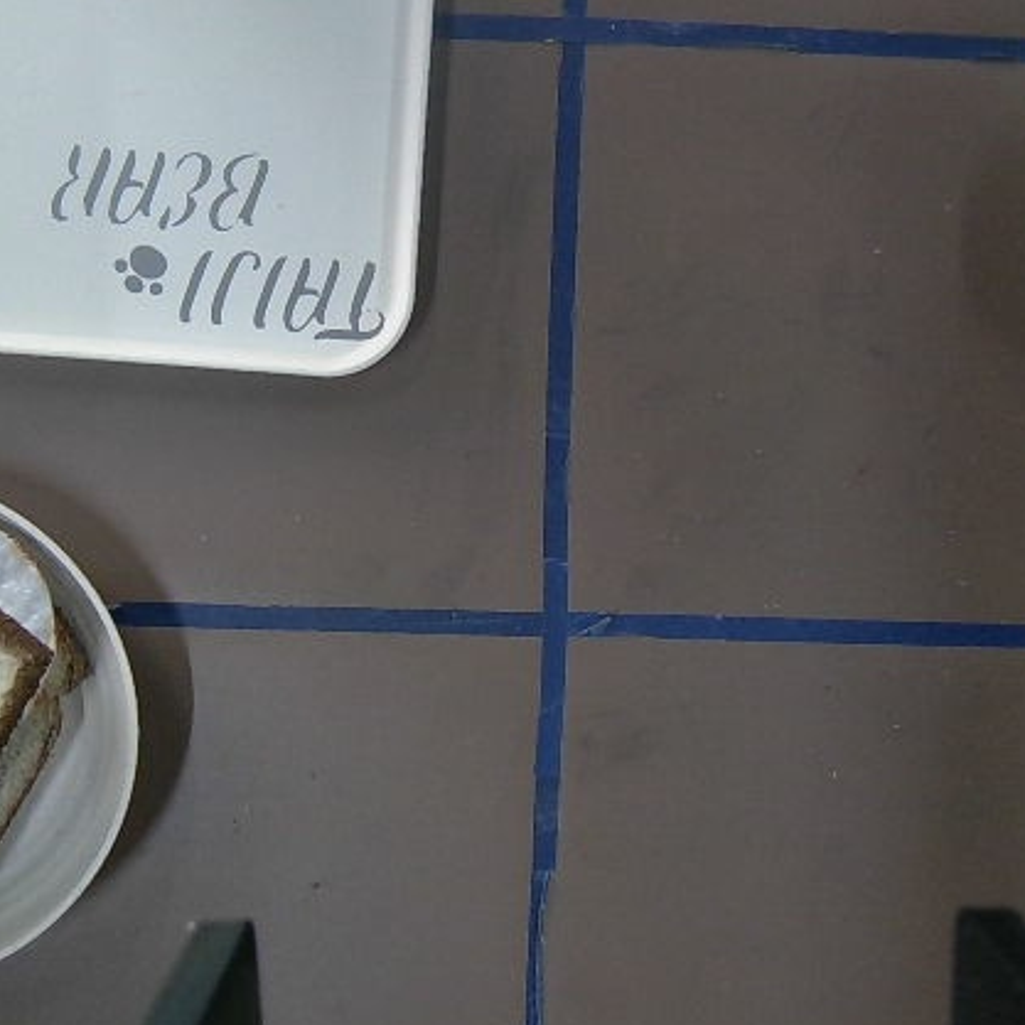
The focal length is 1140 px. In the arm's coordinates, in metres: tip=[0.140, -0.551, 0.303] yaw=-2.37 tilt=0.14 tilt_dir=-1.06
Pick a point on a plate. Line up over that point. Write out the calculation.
Plate: pixel (57, 841)
Spot straight below the gripper: (520, 688)
Offset right in the image ≈ -0.187 m
Offset up in the image ≈ -0.056 m
Image right, in the arm's axes = (cos(yaw), sin(yaw)) = (cos(-2.37), sin(-2.37)) = (-0.717, -0.697)
Image up, in the arm's axes = (-sin(yaw), cos(yaw)) = (0.697, -0.717)
Move = offset right × image right + offset up × image up = -0.187 × (-0.717, -0.697) + (-0.056) × (0.697, -0.717) = (0.095, 0.170) m
Goal = tip + move = (0.140, -0.551) + (0.095, 0.170) = (0.235, -0.381) m
Distance to move = √(0.095² + 0.170²) = 0.195 m
Lined up already (within 0.02 m)? 0.195 ≥ 0.02, so no
